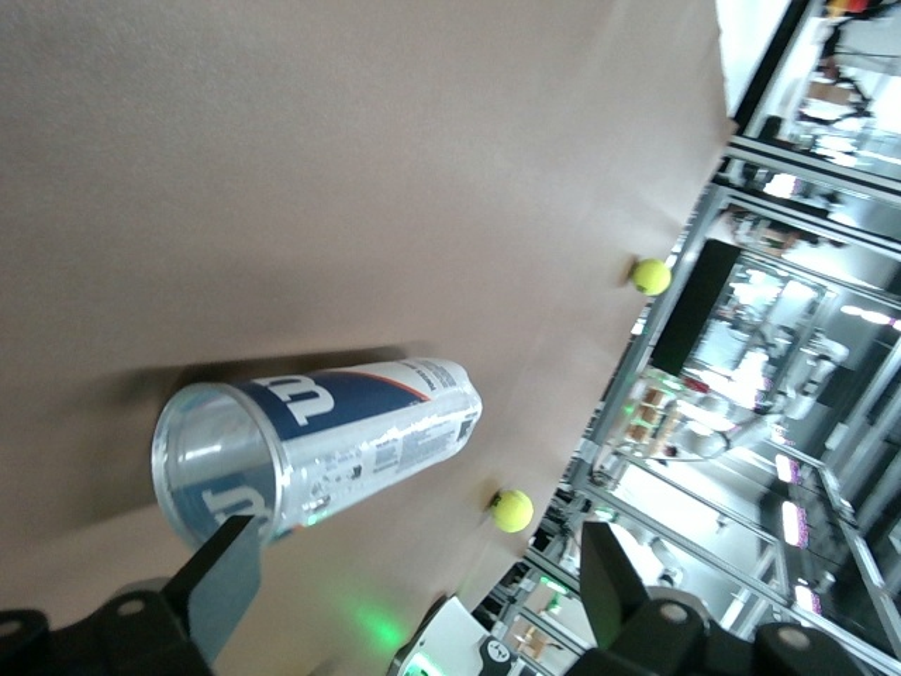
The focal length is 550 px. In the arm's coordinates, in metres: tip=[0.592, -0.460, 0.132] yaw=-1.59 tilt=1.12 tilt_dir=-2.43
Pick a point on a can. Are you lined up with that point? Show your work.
Can: pixel (286, 449)
Spot straight below the gripper: (150, 356)
Error right in the image: about 0.010 m
Error up in the image: about -0.027 m
Image right, in the arm's axes = (cos(yaw), sin(yaw)) = (cos(-1.59), sin(-1.59)) = (-0.019, -1.000)
Image up, in the arm's axes = (-sin(yaw), cos(yaw)) = (1.000, -0.019)
Move = error right * image right + error up * image up = 0.010 * (-0.019, -1.000) + (-0.027) * (1.000, -0.019) = (-0.027, -0.009) m
New position = tip + move = (0.592, -0.460) + (-0.027, -0.009) = (0.565, -0.469) m
Length of the move = sqrt((-0.027)^2 + (-0.009)^2) = 0.028 m
Lined up (within 0.02 m)? 0.028 >= 0.02, so no
